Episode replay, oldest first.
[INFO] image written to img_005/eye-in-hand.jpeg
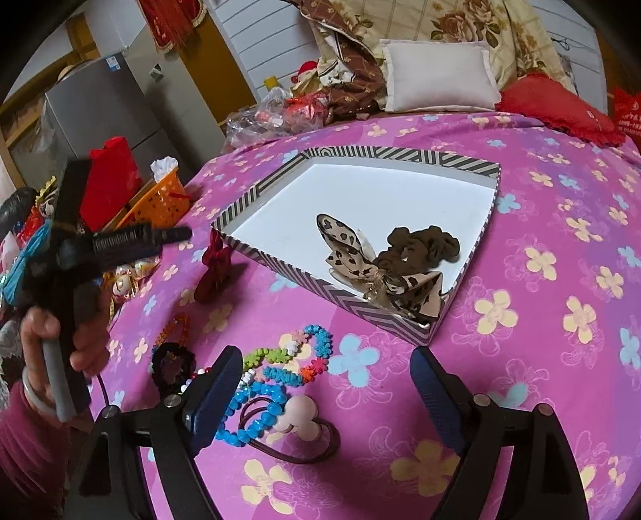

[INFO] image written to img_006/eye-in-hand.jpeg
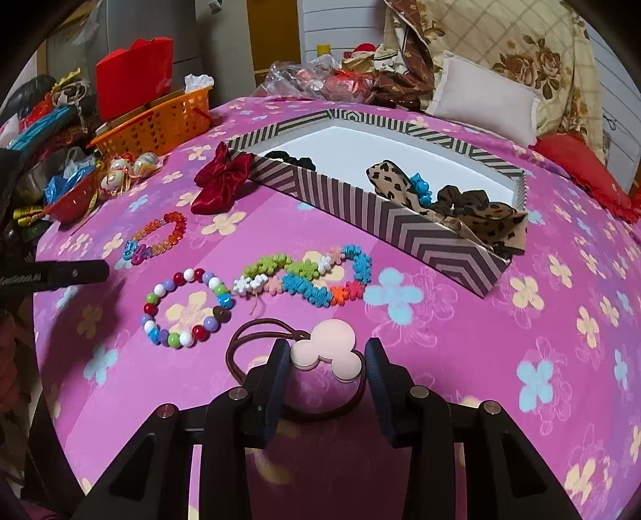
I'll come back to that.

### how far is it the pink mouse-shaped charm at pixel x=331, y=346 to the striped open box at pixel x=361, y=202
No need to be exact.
10 cm

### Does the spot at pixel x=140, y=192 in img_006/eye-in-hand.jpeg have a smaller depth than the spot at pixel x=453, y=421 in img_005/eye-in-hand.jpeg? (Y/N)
N

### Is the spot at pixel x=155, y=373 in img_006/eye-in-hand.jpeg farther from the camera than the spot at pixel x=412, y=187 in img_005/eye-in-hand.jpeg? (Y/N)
N

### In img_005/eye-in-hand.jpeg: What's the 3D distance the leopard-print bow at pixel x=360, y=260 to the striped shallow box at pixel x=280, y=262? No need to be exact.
7 cm

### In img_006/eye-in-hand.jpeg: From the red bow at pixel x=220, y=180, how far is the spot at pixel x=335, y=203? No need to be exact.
14 cm

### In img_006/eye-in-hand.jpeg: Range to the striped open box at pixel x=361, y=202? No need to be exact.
17 cm

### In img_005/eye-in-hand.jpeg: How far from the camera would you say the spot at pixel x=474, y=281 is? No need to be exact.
18 cm

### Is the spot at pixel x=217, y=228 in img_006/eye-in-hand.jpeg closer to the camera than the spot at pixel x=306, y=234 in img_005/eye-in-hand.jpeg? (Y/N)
Y

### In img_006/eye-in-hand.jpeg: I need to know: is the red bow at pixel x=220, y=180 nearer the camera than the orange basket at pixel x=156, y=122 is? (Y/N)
Y

